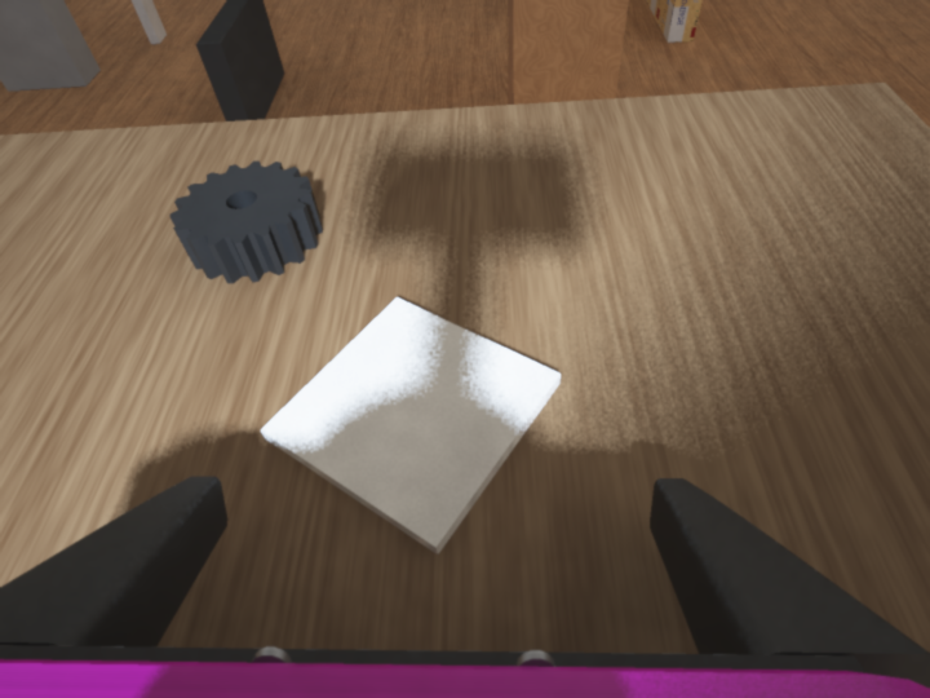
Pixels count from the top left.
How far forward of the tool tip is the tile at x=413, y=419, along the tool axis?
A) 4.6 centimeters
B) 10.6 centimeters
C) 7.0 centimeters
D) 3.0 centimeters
D)

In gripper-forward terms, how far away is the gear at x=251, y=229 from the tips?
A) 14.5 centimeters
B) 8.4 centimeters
B)

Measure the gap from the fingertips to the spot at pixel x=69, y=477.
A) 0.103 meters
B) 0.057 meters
A)

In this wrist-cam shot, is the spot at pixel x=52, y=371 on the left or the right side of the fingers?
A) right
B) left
B)

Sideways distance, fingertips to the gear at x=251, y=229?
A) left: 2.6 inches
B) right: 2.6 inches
A)

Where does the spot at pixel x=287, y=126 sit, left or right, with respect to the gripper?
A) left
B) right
A)

